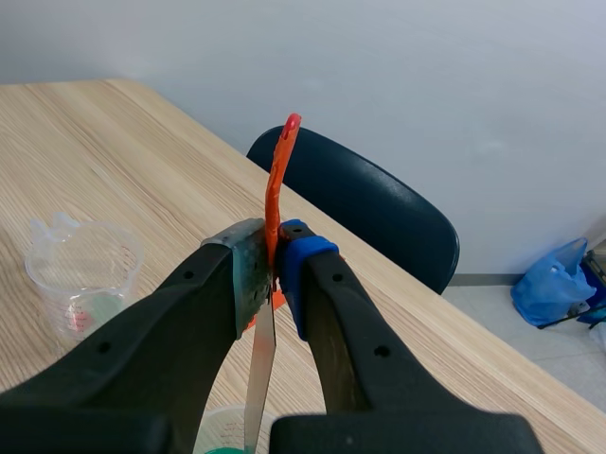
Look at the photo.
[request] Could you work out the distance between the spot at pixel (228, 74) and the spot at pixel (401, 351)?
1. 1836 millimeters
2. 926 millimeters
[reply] 2
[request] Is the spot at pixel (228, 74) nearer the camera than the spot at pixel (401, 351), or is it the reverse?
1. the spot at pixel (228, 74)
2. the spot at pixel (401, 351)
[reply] 2
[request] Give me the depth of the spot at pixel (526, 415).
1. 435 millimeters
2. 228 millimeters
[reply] 1
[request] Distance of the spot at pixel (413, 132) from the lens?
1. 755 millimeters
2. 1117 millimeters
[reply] 2
